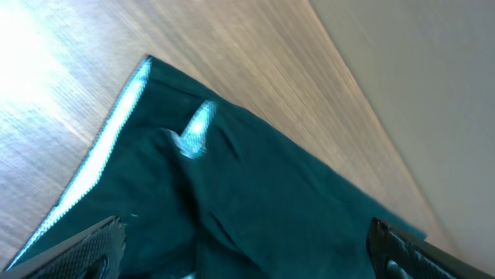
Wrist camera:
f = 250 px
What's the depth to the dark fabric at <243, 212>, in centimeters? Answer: 27.6 centimeters.
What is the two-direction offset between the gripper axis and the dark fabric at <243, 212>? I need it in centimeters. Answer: Left 0.4 centimeters and down 12.1 centimeters.
